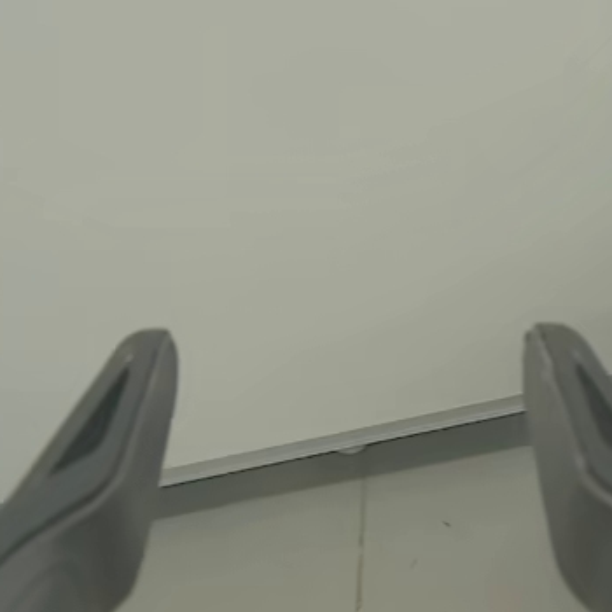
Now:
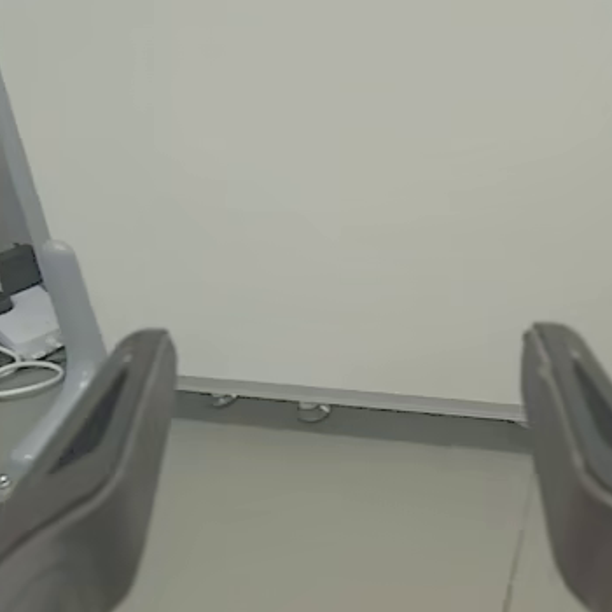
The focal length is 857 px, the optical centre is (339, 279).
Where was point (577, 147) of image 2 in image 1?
[298, 178]
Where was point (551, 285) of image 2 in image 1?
[319, 314]
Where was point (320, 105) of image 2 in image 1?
[39, 199]
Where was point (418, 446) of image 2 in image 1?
[250, 505]
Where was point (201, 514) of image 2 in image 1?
out of view
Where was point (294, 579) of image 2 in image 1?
out of view
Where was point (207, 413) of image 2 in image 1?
hidden
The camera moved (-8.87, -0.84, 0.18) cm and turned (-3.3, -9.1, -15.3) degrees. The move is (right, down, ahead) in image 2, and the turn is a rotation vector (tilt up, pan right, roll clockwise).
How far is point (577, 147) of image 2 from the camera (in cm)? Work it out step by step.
In image 1: (298, 178)
Lens distortion: small
Corrected for the turn = (298, 178) rotated by (3.3, 9.1, 15.3) degrees = (469, 138)
Disparity in x = 469 - 577 = -108 px
Pixels from centre = 469 - 339 = 130 px
Depth = (focal length * move right - pixels from centre * move ahead) / disparity = (857 * (-8.87) - 130 * 0.18) / (-108) = (-7601.59 - 23.4) / (-108) = -7624.99 / (-108) = 70.6 cm
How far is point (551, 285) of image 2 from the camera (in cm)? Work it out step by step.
In image 1: (319, 314)
Lens distortion: small
Corrected for the turn = (319, 314) rotated by (3.3, 9.1, 15.3) degrees = (452, 277)
Disparity in x = 452 - 551 = -99 px
Pixels from centre = 452 - 339 = 113 px
Depth = (focal length * move right - pixels from centre * move ahead) / disparity = (857 * (-8.87) - 113 * 0.18) / (-99) = (-7601.59 - 20.34) / (-99) = -7621.93 / (-99) = 77.0 cm
